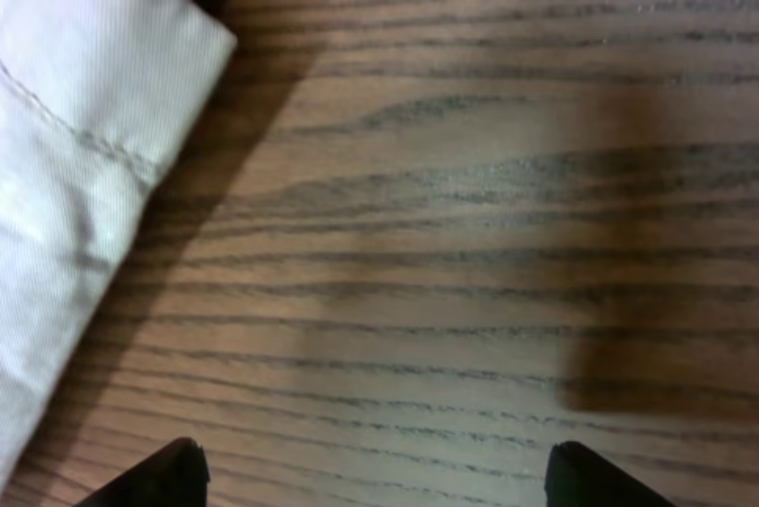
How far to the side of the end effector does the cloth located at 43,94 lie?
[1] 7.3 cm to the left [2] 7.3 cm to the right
1
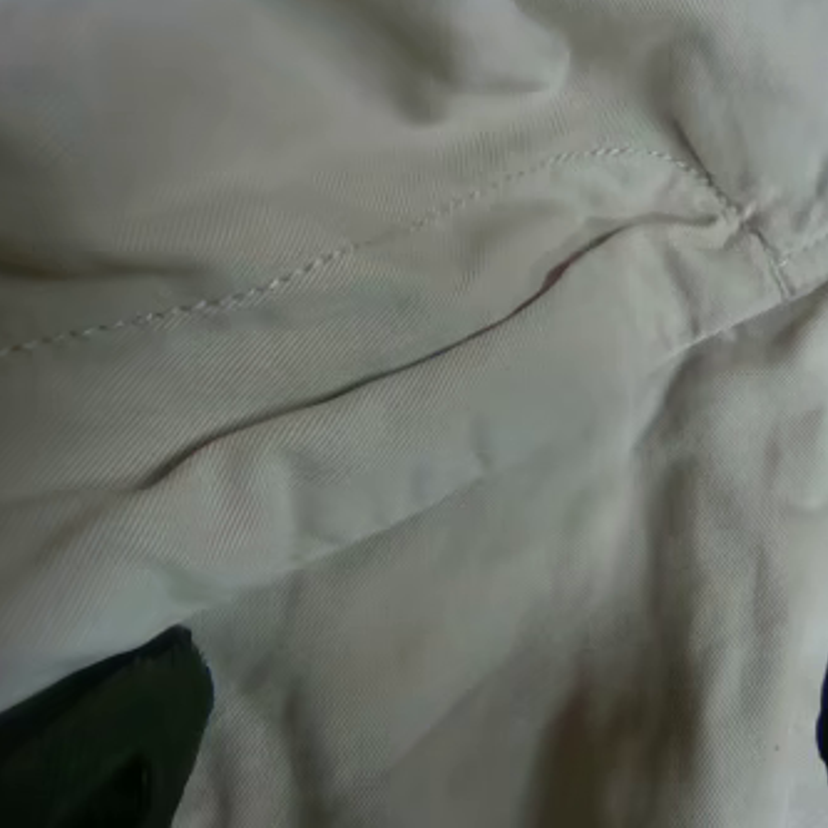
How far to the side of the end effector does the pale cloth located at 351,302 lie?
2.0 cm to the left
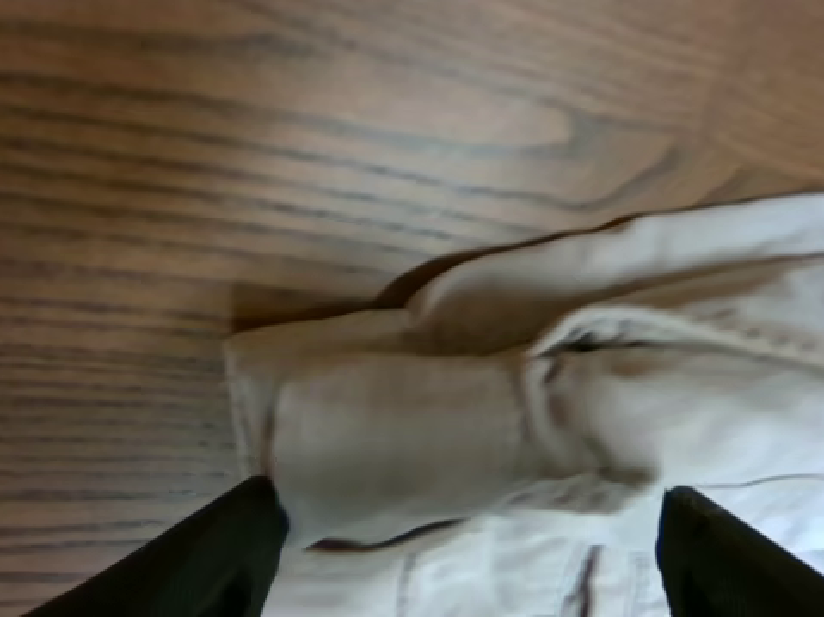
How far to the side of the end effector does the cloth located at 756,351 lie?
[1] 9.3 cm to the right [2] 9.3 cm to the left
1
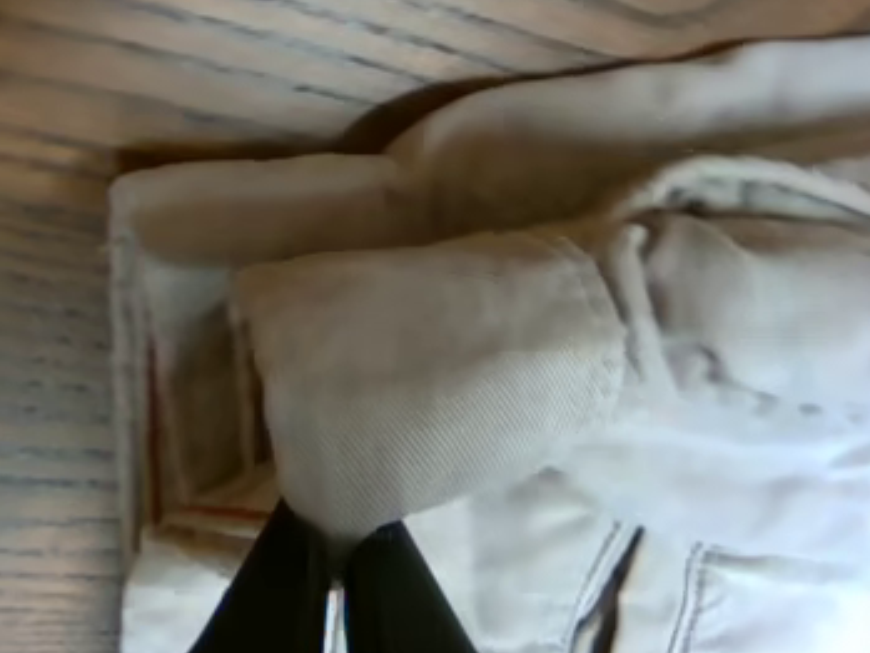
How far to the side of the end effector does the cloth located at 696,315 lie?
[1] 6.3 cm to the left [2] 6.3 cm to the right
2
